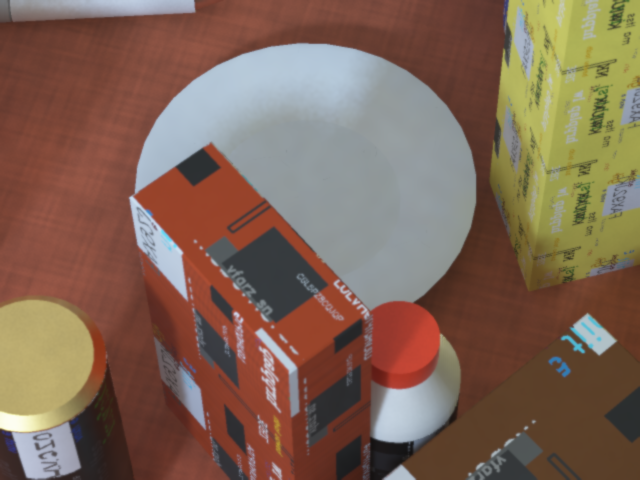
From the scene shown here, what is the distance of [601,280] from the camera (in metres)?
0.910

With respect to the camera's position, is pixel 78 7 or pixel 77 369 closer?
pixel 77 369

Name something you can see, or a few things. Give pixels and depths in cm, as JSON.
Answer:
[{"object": "plate", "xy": [335, 159], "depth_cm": 93.6}]

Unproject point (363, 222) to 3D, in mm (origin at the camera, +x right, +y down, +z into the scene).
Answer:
(19, -7, 920)

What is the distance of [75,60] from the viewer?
96.8cm

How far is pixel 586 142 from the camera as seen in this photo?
0.811 metres

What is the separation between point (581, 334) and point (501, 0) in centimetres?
22.3

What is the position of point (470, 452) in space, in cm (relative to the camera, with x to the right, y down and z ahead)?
(5.5, 7.8, 79.0)

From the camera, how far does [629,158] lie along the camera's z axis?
0.830 meters

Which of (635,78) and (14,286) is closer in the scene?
(635,78)

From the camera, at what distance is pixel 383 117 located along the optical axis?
0.940 metres

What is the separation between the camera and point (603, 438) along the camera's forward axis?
0.793 m

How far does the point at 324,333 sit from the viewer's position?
2.329ft

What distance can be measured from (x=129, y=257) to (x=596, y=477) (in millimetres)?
239

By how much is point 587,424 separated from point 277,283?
0.147 m

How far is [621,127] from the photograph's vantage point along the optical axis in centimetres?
80.8

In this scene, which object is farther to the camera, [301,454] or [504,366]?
[504,366]

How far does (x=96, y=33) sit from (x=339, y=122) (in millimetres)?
122
